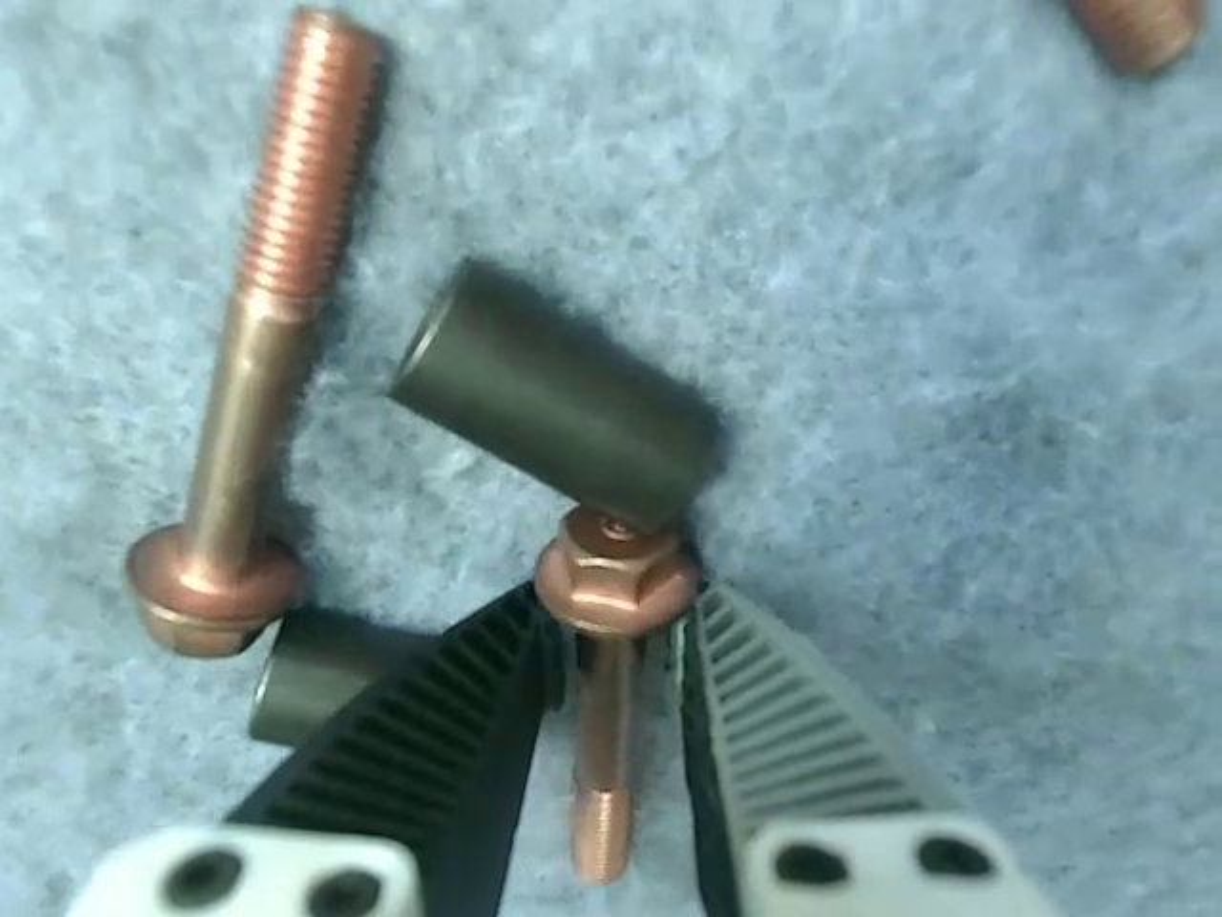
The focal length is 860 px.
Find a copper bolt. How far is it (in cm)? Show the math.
Location: (210, 577)
Endpoints: (187, 654), (375, 38)
Size in the image = √((375 − 187)² + (654 − 38)²) = 644 px
True size ≈ 7.4 cm
Distance = focal length × true size ÷ size in the image = 860 × 7.4 ÷ 644 = 9.9 cm
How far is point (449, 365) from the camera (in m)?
0.089
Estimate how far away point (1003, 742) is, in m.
0.135
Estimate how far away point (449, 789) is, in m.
0.087
